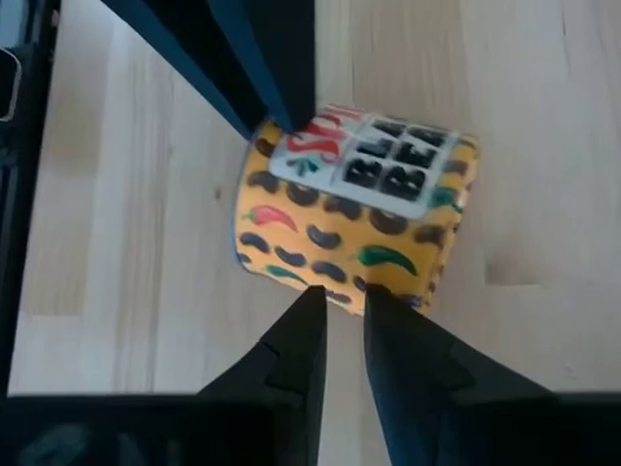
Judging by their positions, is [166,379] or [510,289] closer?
[510,289]

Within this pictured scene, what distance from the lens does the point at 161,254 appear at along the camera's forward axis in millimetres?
198

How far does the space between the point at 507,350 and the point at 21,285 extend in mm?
246

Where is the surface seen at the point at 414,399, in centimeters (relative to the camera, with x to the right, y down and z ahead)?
(1.9, 3.1, 7.7)

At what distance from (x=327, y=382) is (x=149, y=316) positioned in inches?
3.55

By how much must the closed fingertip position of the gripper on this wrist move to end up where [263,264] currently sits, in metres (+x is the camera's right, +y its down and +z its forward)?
(-0.025, -0.009, 0.015)

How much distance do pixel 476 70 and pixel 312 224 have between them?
10.4 centimetres

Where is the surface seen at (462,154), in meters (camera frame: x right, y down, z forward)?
(0.038, -0.020, 0.105)

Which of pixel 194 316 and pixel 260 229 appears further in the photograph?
pixel 194 316

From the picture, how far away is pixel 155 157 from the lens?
0.692 feet

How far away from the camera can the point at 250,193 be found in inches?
4.55

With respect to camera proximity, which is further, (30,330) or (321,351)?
(30,330)

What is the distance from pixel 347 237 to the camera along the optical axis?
10.5 centimetres

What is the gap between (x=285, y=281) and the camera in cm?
12.6

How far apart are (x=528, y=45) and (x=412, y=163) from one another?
95 millimetres

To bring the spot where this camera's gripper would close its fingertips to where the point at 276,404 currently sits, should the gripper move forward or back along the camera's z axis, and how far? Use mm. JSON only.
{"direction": "back", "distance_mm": 75}

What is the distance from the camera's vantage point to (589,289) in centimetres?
13.6

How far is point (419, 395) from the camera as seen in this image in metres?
0.07

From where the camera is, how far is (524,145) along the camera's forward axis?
0.15 metres

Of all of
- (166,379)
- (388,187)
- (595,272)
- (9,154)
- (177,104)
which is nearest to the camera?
(388,187)

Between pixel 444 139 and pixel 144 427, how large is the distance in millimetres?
98

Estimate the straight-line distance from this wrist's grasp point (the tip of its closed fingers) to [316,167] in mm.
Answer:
36

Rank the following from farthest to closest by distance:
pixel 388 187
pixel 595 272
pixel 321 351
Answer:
pixel 595 272
pixel 388 187
pixel 321 351

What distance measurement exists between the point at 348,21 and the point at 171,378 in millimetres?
177

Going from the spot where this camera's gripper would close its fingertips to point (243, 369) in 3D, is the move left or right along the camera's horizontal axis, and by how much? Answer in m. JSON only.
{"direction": "left", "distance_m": 0.020}

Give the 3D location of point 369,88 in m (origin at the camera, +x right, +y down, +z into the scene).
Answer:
(0.025, -0.061, 0.177)

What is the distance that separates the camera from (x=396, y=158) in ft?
0.35
